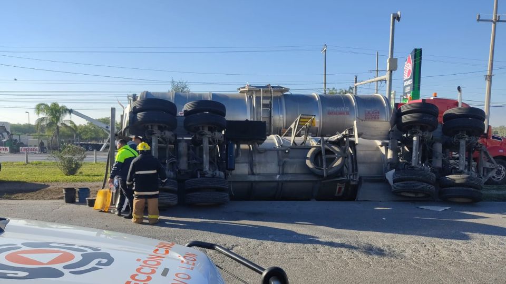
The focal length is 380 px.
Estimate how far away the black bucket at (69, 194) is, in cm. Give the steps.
Opposite edges: (69, 187), (69, 203)
True size ≈ 38.2 cm
Size in pixels = 203 - 187 = 16 px
Distance from the camera = focal length · true size / size in pixels = 380 · 38.2 / 16 = 907.3 cm
